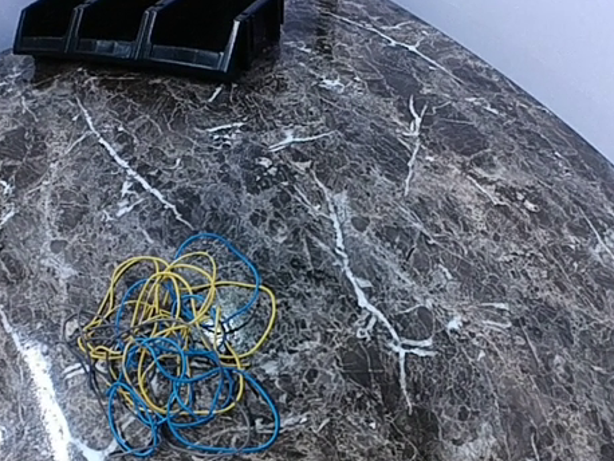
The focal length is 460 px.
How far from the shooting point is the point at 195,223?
1.224ft

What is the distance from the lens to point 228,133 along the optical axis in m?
0.45

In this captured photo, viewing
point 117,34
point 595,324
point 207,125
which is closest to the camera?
point 595,324

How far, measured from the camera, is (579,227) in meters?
0.39

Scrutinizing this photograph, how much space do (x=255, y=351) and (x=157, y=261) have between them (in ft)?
0.36

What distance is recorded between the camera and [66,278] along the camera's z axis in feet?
1.09

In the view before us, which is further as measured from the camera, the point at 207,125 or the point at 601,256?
the point at 207,125

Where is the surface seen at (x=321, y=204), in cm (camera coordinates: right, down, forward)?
(1.2, -2.2, 39.1)

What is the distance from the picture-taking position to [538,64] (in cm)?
54.8

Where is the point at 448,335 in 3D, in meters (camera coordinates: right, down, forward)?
(0.102, 0.075, 0.314)

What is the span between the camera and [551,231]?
0.39 meters

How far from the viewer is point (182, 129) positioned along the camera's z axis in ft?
1.50

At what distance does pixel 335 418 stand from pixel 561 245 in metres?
0.26

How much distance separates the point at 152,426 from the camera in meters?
0.26

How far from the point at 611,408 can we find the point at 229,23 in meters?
0.63

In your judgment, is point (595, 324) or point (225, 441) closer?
point (225, 441)

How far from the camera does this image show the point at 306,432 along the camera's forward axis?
26.6 cm

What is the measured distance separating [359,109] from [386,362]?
0.955 ft

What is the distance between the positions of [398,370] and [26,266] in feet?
1.01

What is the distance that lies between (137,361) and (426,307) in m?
0.21

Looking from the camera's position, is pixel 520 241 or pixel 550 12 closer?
pixel 520 241

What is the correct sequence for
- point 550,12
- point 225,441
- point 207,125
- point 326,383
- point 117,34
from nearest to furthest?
point 225,441, point 326,383, point 207,125, point 550,12, point 117,34

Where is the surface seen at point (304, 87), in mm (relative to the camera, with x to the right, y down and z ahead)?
(-3, -164, 513)
